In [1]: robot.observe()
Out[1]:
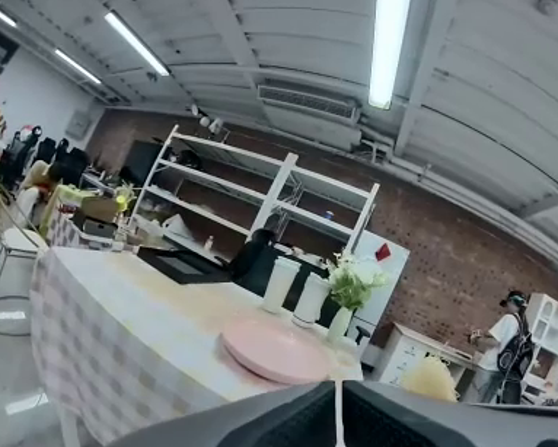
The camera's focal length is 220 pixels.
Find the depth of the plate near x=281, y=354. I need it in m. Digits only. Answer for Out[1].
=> 0.42
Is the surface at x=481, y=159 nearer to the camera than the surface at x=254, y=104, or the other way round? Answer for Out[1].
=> surface at x=481, y=159
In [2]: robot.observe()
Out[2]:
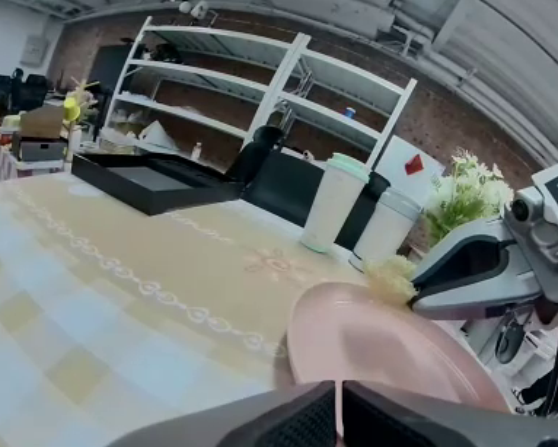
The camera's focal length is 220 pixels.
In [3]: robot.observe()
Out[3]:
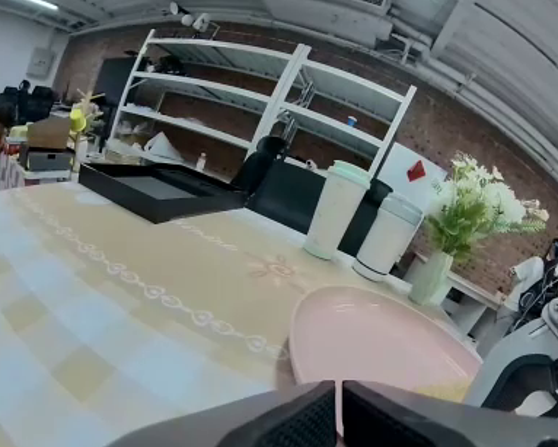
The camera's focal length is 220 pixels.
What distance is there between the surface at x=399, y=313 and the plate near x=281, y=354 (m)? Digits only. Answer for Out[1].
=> 2.47
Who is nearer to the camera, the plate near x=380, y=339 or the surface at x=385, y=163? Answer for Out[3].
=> plate near x=380, y=339
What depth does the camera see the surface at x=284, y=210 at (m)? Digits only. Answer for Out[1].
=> 2.59
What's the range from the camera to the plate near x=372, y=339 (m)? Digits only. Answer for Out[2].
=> 0.20
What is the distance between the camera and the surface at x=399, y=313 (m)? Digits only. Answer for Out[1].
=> 2.24
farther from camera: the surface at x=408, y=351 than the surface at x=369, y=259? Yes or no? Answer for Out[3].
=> no
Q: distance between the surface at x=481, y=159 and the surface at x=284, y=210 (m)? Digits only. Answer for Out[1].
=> 2.38
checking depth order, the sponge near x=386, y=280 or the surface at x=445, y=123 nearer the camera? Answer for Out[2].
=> sponge near x=386, y=280
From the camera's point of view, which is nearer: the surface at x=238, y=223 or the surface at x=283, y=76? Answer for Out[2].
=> surface at x=238, y=223
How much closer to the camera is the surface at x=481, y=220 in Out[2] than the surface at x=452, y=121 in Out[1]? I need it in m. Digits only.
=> 1.60
